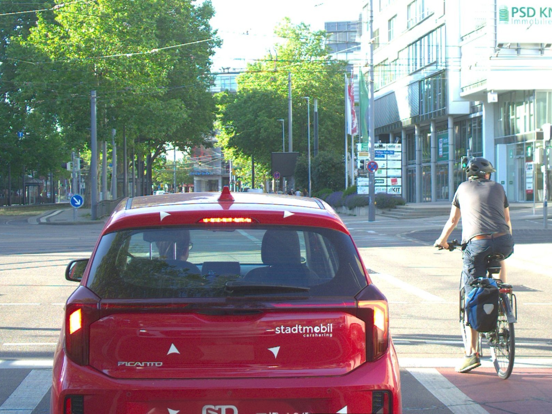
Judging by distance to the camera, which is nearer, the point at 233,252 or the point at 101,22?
the point at 233,252

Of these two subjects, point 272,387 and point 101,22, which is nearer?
point 272,387

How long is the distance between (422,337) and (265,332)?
717cm

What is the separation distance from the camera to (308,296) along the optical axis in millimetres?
5146

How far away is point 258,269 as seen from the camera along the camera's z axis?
5232 millimetres

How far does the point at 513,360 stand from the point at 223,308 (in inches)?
195

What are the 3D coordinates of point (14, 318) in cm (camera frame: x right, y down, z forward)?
(-303, 128, 1374)

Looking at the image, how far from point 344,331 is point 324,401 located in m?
0.31

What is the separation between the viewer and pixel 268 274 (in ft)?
17.1

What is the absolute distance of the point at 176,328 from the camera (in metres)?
5.13

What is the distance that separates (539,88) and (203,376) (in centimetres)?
6359

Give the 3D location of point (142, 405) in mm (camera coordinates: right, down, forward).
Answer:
(-570, 839, 5050)

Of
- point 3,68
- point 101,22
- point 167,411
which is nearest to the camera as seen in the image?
point 167,411

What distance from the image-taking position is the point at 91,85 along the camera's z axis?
62321 mm

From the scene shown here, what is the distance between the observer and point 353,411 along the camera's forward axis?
16.9 ft

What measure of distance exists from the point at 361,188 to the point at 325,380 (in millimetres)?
68063

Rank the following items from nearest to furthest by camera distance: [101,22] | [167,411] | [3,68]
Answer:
[167,411] < [101,22] < [3,68]

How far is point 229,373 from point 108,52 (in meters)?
58.1

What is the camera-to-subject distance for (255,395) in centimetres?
507

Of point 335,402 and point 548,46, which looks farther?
point 548,46

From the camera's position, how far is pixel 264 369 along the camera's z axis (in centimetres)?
512

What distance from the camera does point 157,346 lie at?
508cm

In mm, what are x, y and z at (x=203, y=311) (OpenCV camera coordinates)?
(-317, 452, 5135)
